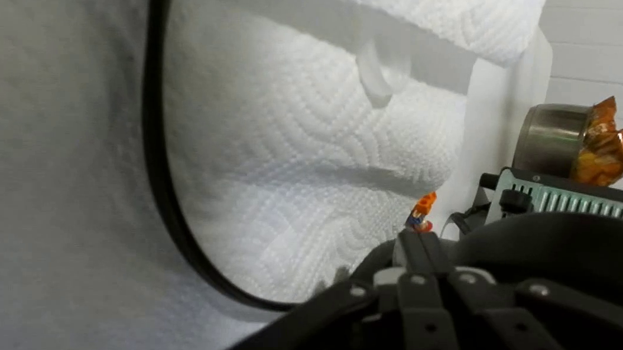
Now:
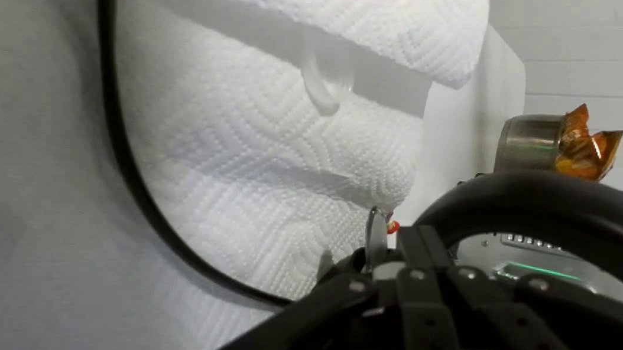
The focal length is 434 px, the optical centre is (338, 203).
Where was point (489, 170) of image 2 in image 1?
[509, 160]
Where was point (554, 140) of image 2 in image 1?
[579, 133]
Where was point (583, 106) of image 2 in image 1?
[611, 99]
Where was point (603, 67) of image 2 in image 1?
out of view
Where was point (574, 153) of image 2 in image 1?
[598, 147]
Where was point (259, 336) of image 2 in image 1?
on the gripper
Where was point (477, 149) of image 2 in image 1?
[501, 138]
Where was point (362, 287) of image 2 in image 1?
on the gripper
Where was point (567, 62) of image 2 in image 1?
[589, 44]
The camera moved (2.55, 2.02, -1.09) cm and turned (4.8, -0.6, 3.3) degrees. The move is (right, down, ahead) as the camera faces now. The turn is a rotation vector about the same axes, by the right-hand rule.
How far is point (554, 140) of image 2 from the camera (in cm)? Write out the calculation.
In image 1: (579, 133)
Lens distortion: small
With the camera's turn undone = (579, 133) rotated by (-4.8, 0.6, -3.3) degrees = (579, 156)
Shift in x = 579 - 554 = 25 px
Pixels from centre = 579 - 338 = 241 px
Depth = (focal length * move right - pixels from centre * move ahead) / shift = (434 * 2.55 - 241 * (-1.09)) / 25 = (1106.7 - (-262.69)) / 25 = 1369.39 / 25 = 54.8 cm
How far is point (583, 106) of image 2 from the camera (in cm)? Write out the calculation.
In image 1: (611, 99)
Lens distortion: small
With the camera's turn undone = (611, 99) rotated by (-4.8, 0.6, -3.3) degrees = (607, 121)
Shift in x = 607 - 583 = 24 px
Pixels from centre = 607 - 338 = 269 px
Depth = (focal length * move right - pixels from centre * move ahead) / shift = (434 * 2.55 - 269 * (-1.09)) / 24 = (1106.7 - (-293.21)) / 24 = 1399.91 / 24 = 58.3 cm
